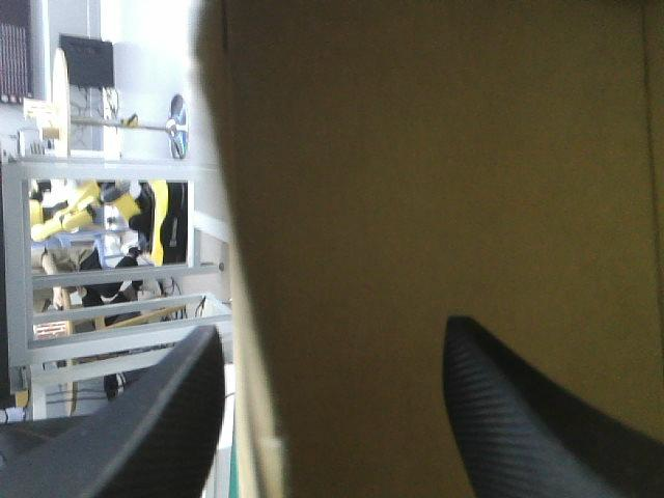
distance camera the surface at column 519, row 458

0.080 m

What's the depth of the surface at column 104, row 466 in this frame?

0.065 m

In this picture, how far from the camera is the surface at column 174, row 460?

0.089 m

distance camera the surface at column 147, row 386

0.088 m

closest to cam between the surface at column 552, row 474 and the surface at column 658, row 144?

the surface at column 552, row 474

Say the depth of the surface at column 469, row 444.

0.103 m

How much is the distance from the surface at column 174, row 460 to the surface at column 552, row 474?

0.060 m

